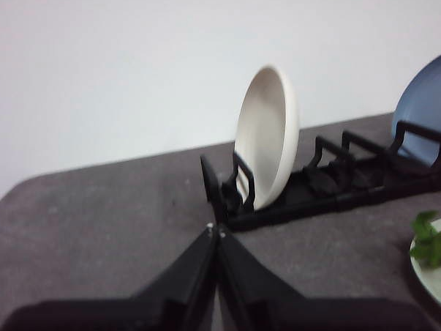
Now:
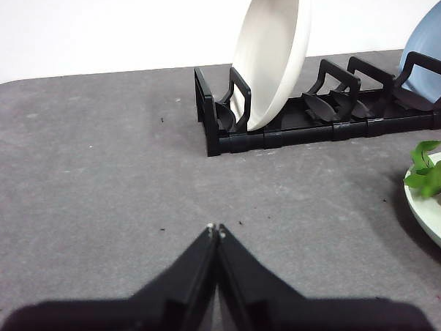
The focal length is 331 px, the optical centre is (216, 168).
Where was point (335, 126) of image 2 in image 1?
[337, 198]
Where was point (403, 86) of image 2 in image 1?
[398, 151]
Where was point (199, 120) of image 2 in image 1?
[208, 200]
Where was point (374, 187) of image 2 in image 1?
[383, 259]
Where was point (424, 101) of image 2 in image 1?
[421, 165]
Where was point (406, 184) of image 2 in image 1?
[412, 256]
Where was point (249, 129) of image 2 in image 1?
[255, 208]
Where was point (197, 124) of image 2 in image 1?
[207, 205]
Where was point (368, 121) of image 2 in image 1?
[368, 190]
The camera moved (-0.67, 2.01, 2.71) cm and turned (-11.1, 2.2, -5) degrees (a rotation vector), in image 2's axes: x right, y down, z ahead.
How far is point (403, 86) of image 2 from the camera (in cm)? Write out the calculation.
Same point in image 1: (398, 151)
Lens distortion: small
With the camera's turn undone = (398, 151) rotated by (11.1, -2.2, 5) degrees = (390, 102)
Disparity in y = 102 - 86 = 16 px
Pixels from centre = 102 - 168 = -66 px
Depth = (focal length * move down - pixels from centre * move ahead) / disparity = (331 * 2.01 - (-66) * 2.71) / 16 = (665.31 - (-178.86)) / 16 = 844.17 / 16 = 52.8 cm
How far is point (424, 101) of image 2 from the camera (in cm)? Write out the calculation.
Same point in image 1: (421, 165)
Lens distortion: small
With the camera's turn undone = (421, 165) rotated by (11.1, -2.2, 5) degrees = (409, 118)
Disparity in y = 118 - 101 = 17 px
Pixels from centre = 118 - 168 = -50 px
Depth = (focal length * move down - pixels from centre * move ahead) / disparity = (331 * 2.01 - (-50) * 2.71) / 17 = (665.31 - (-135.5)) / 17 = 800.81 / 17 = 47.1 cm
